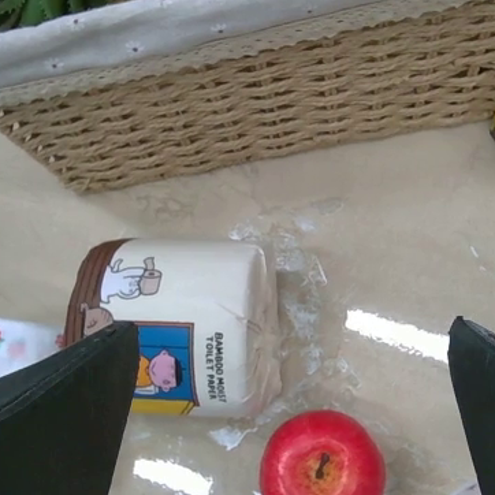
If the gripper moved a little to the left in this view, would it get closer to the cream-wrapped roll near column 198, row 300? Yes
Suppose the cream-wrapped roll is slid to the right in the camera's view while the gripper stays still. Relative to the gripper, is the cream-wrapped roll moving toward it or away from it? Toward it
